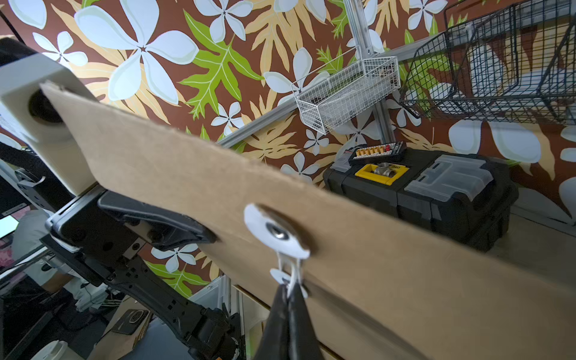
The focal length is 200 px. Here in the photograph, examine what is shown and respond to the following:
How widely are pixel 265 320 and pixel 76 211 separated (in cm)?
53.7

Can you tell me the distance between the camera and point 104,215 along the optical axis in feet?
0.475

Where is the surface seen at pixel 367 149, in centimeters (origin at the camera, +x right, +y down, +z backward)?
(23.6, -8.1, -58.7)

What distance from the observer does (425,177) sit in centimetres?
42.4

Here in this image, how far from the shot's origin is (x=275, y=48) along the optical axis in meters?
0.607

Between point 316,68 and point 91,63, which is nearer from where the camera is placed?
point 91,63

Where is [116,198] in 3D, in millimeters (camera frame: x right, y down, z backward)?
(-117, 12, -139)

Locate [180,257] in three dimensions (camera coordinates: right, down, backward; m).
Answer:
(-0.374, 0.258, -0.712)

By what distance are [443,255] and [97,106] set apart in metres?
0.118

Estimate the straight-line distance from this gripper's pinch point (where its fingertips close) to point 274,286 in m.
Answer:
0.057

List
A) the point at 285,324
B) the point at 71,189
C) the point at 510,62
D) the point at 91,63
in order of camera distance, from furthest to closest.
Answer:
the point at 91,63 → the point at 510,62 → the point at 71,189 → the point at 285,324

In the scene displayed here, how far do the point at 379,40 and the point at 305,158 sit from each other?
1.339 feet

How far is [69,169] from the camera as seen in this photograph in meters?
0.133

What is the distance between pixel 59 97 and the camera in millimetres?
87

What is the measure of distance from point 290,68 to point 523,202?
68.4 centimetres

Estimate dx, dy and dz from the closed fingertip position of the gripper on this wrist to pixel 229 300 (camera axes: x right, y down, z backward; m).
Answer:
(-0.188, 0.317, -0.564)

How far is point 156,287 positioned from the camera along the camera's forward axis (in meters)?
0.426

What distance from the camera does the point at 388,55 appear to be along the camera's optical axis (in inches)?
22.96

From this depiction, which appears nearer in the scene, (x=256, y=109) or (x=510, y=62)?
(x=510, y=62)

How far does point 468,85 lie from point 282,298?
611 millimetres

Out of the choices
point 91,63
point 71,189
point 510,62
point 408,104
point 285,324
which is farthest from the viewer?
point 408,104

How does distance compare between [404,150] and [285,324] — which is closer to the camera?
[285,324]

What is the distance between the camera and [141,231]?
15.9 cm

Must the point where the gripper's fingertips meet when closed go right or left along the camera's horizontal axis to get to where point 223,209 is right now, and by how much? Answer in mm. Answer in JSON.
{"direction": "left", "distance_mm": 25}

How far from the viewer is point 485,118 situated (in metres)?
0.467

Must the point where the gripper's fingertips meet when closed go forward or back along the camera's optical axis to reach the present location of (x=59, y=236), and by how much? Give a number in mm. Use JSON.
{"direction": "forward", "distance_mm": 37}
